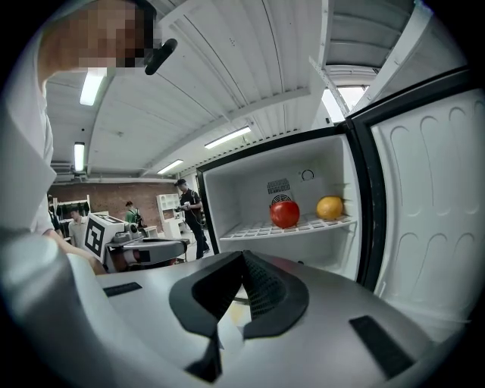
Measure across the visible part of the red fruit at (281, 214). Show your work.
Real span ~ 7.6 cm
Endpoints: (270, 217), (299, 211)
Span in pixels = sqrt((299 - 270)**2 + (217 - 211)**2) = 30 px
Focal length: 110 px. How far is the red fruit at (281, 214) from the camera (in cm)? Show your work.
Depth = focal length * real span / span in pixels = 110 * 7.6 / 30 = 27.9 cm
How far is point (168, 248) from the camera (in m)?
0.149
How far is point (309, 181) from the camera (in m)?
0.400
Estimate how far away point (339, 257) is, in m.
0.289
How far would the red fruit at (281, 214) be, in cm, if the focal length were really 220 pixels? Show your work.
Depth = focal length * real span / span in pixels = 220 * 7.6 / 30 = 55.7 cm
